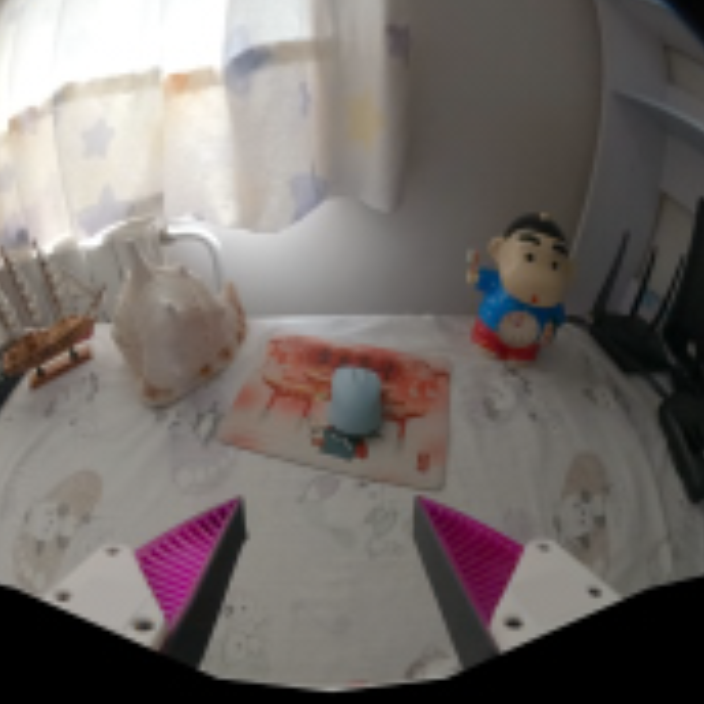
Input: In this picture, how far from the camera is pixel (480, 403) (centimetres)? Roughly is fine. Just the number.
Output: 45
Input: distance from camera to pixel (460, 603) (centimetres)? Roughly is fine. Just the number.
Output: 8
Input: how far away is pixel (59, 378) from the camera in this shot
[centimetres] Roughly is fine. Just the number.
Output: 42
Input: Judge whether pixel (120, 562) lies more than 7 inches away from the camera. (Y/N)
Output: N
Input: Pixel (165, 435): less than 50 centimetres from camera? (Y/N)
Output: Y
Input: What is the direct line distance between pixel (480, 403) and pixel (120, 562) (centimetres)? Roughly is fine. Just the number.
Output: 45
